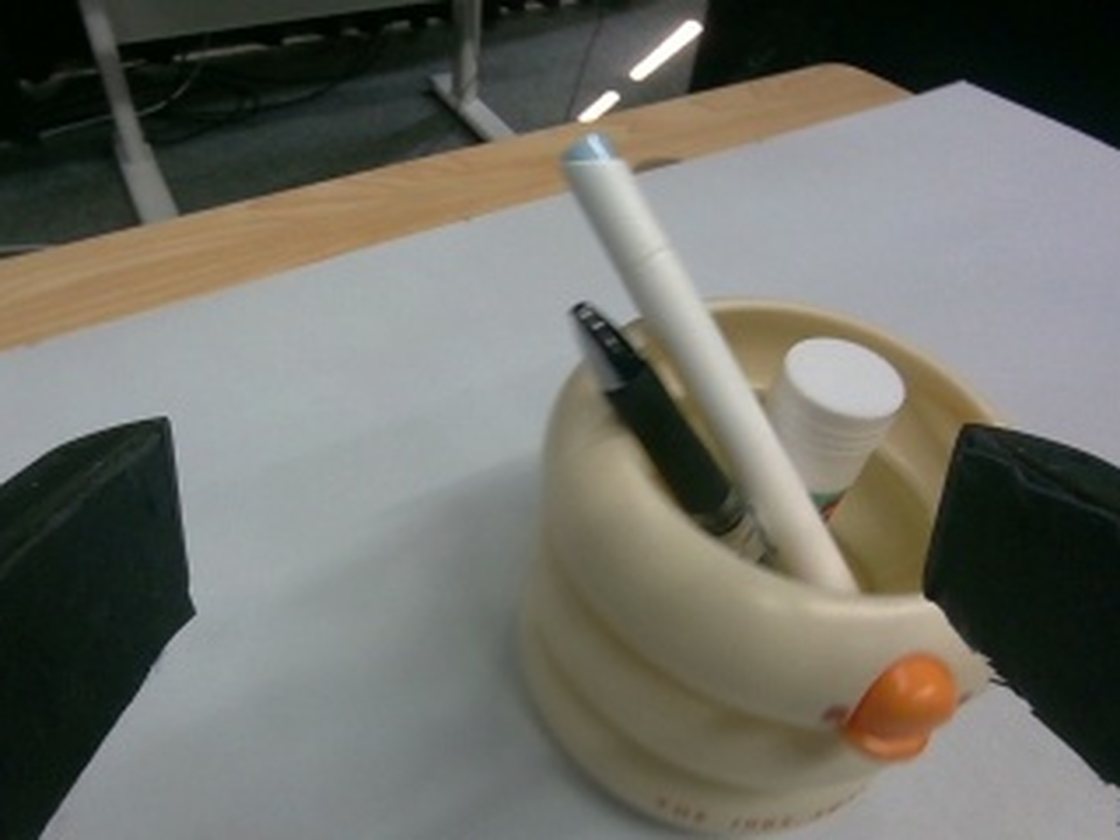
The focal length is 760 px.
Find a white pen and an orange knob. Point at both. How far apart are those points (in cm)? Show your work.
White pen: at (698, 351), depth ≈ 15.6 cm
Orange knob: at (897, 701), depth ≈ 12.2 cm
Offset in the image plane ≈ 6.4 cm
Depth offset = 15.6 - 12.2 = 3.4 cm
Straight-line distance = √(offset in the image plane² + depth offset²) = √(6.4² + 3.4²) = 7.2 cm
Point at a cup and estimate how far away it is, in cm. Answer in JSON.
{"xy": [687, 649], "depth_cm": 13.5}
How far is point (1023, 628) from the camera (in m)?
0.076
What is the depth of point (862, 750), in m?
0.129
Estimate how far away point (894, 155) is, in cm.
44.8
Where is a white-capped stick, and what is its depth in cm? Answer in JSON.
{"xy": [834, 404], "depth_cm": 15.6}
